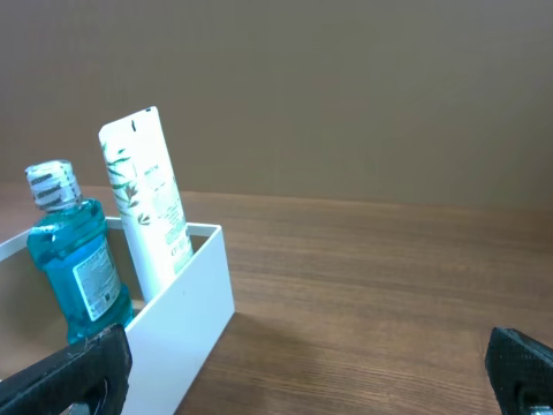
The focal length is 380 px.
whats the distance to the box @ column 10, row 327 from the gripper fingers
Measure in millimetres.
379 millimetres.

Would the gripper have to move left or right to meet the blue mouthwash bottle?
The blue mouthwash bottle? left.

Along the approach axis only, how far from the fingertips to the blue mouthwash bottle, in millimetres?
It's 178 millimetres.

